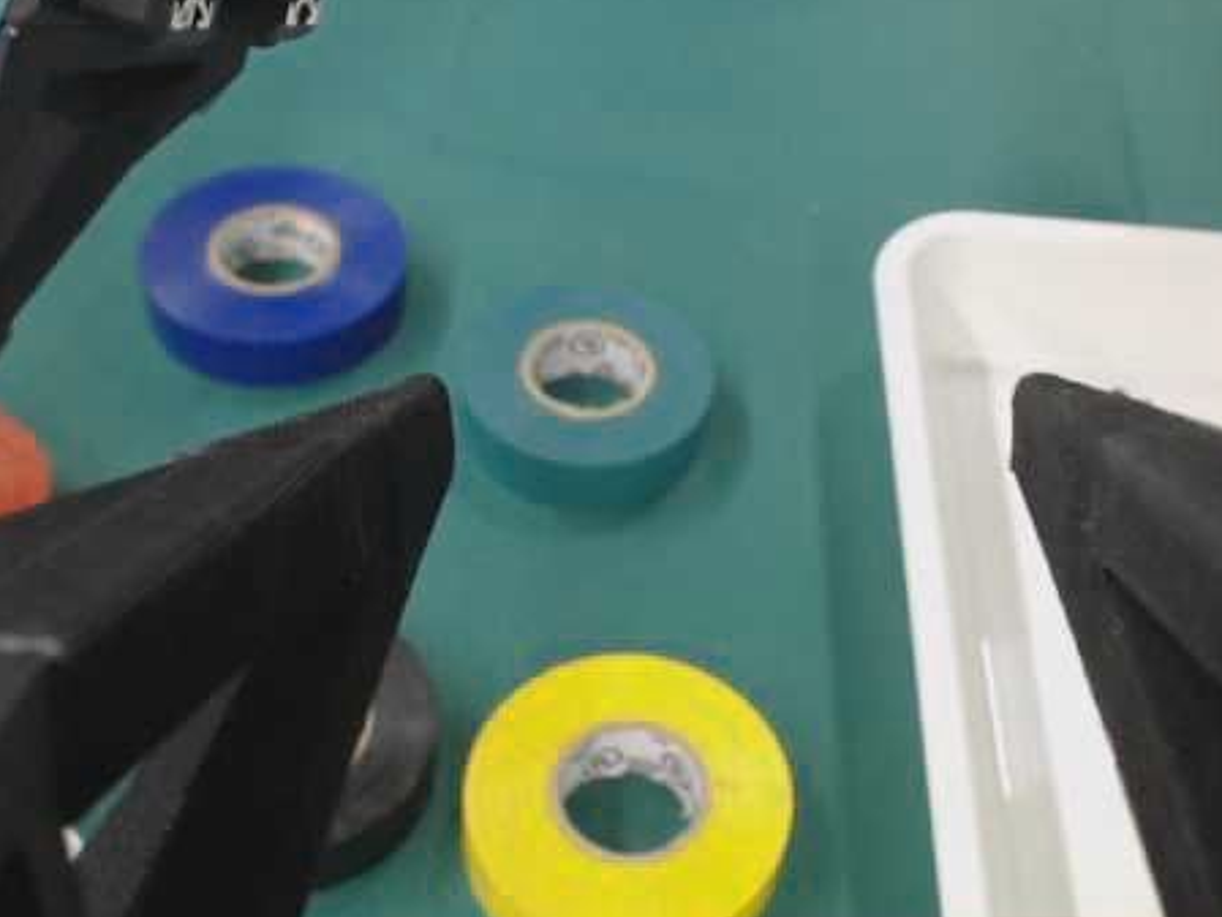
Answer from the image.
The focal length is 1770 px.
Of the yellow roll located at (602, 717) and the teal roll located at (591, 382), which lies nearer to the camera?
The yellow roll, it seems.
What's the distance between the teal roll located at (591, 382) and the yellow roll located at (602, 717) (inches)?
Approximately 4.8 inches.
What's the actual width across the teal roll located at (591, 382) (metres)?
My estimate is 0.067 metres.
